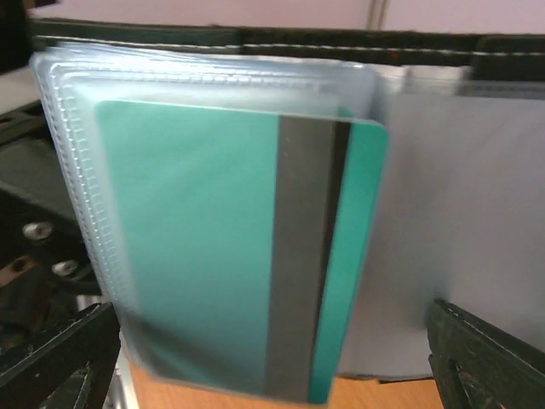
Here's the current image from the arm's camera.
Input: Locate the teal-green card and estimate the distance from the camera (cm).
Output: x=213, y=247, 7.5 centimetres
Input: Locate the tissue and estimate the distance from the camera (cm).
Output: no tissue visible
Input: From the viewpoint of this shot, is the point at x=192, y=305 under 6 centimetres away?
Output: no
